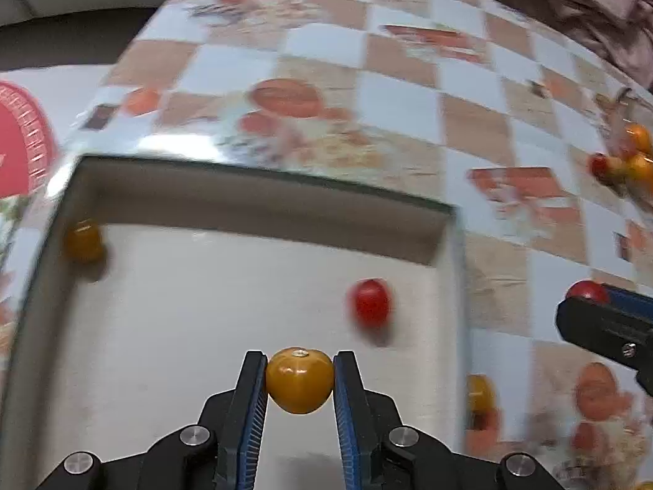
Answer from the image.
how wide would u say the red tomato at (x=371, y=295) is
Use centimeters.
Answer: 1.9 cm
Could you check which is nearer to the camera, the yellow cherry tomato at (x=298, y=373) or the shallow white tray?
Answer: The yellow cherry tomato
